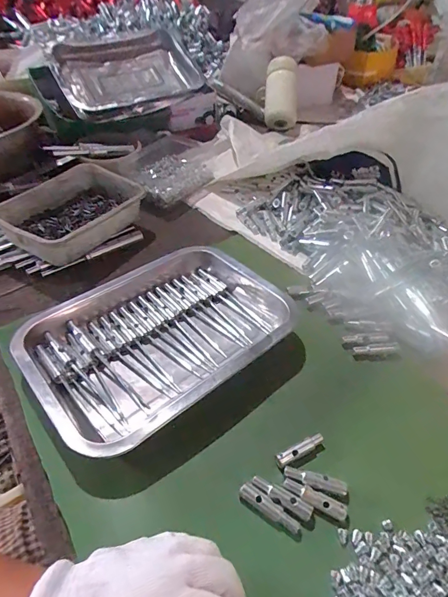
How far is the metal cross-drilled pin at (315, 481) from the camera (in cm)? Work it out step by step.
Edges: (283, 471), (348, 491)
Actual size ≈ 5.5 cm
Size in pixels = √((348 − 283)² + (491 − 471)²) = 68 px
Focal length ≈ 380 px
Distance from the camera = focal length × actual size / size in pixels = 380 × 5.5 / 68 = 30.7 cm
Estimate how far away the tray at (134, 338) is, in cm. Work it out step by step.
Edges: (58, 434), (285, 294)
Actual size ≈ 28.2 cm
Size in pixels = √((285 − 58)² + (434 − 294)²) = 267 px
Distance from the camera = focal length × actual size / size in pixels = 380 × 28.2 / 267 = 40.1 cm
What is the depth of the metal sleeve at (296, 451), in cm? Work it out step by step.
Edges: (276, 464), (323, 438)
Actual size ≈ 4.7 cm
Size in pixels = √((323 − 276)² + (464 − 438)²) = 54 px
Distance from the camera = focal length × actual size / size in pixels = 380 × 4.7 / 54 = 33.1 cm
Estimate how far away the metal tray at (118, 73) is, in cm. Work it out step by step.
Edges: (59, 84), (194, 63)
Actual size ≈ 25.4 cm
Size in pixels = √((194 − 59)² + (84 − 63)²) = 137 px
Distance from the camera = focal length × actual size / size in pixels = 380 × 25.4 / 137 = 70.5 cm
